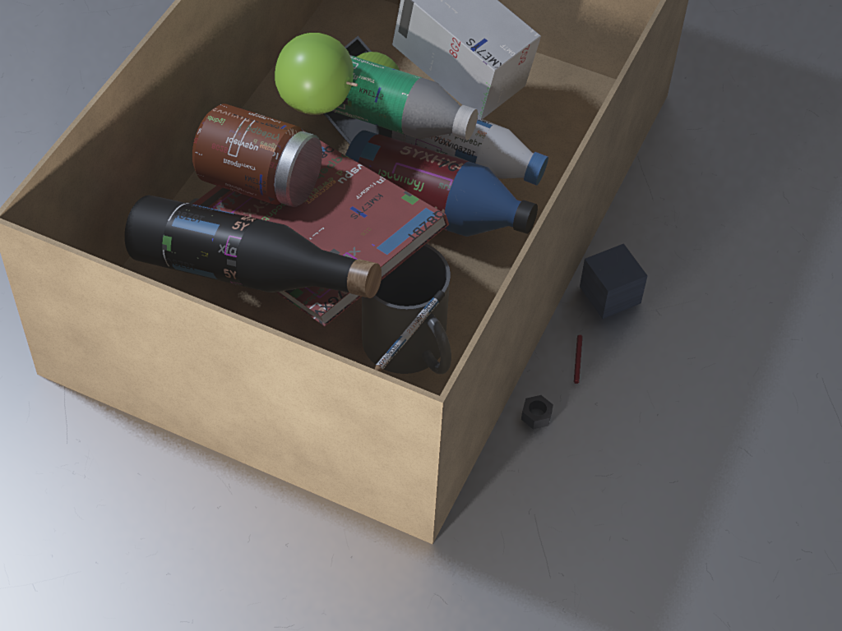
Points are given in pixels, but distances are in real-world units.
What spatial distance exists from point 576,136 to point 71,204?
543 mm

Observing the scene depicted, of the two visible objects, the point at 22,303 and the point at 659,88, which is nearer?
the point at 22,303

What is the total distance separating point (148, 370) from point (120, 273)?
0.130 meters

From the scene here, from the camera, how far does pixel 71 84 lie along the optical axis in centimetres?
163.7

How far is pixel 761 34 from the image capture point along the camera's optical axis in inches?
67.48

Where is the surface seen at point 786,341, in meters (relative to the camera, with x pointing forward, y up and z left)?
(1.462, -0.025, -0.346)

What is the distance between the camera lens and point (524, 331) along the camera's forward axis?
1.359 m

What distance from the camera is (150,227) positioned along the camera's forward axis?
1.342 meters

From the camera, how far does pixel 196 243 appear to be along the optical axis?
1.324m

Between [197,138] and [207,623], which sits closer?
[207,623]

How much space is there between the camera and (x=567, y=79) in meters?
1.659

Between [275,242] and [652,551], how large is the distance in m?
0.417

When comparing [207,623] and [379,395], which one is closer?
[379,395]

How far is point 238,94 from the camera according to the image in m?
1.598

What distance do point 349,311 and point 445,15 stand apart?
29.6 centimetres

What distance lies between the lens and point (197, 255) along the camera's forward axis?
1.326 meters

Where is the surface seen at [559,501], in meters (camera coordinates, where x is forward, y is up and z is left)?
(1.351, -0.163, -0.121)
